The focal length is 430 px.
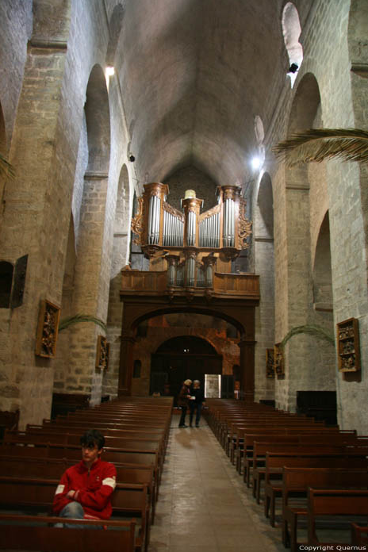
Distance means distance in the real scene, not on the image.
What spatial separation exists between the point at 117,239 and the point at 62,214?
8.78 meters

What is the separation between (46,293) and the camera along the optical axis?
7.22 m

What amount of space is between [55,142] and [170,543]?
20.7 ft

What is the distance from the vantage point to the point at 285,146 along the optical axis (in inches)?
214

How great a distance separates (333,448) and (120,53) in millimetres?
11688

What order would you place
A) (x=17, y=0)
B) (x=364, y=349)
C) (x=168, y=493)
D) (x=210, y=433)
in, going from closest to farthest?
1. (x=168, y=493)
2. (x=364, y=349)
3. (x=17, y=0)
4. (x=210, y=433)

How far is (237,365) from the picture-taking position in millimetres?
20654

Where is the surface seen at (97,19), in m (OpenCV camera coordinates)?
(-2.03, -6.04, 10.20)

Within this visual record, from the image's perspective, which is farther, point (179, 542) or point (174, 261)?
point (174, 261)

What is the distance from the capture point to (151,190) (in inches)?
690

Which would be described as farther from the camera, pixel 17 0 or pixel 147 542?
pixel 17 0

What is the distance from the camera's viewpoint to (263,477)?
5.53 metres

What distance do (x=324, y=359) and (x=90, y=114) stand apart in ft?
31.0

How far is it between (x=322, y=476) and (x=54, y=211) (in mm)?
5917

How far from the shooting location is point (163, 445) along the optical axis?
247 inches

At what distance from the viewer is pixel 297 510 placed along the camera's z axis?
3.49 metres

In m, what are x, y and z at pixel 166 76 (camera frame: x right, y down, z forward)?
(-0.66, -7.42, 16.09)

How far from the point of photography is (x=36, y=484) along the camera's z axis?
318 centimetres

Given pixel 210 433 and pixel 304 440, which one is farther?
pixel 210 433

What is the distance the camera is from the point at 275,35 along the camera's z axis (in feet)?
41.1

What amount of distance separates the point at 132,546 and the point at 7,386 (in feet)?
15.2

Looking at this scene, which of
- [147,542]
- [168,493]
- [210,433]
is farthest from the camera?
[210,433]

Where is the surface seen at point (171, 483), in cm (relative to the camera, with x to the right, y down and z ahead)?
(-16, 276, 576)
